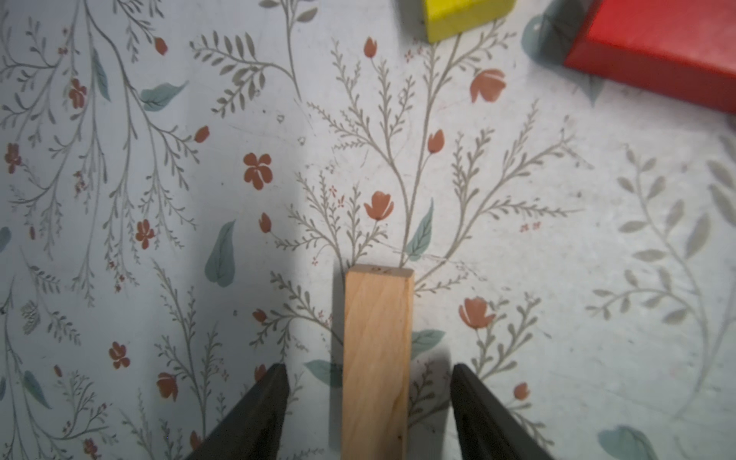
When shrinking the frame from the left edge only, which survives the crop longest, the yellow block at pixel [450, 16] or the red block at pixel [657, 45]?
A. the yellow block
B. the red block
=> B. the red block
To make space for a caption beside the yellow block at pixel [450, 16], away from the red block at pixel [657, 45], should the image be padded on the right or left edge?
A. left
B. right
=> A. left
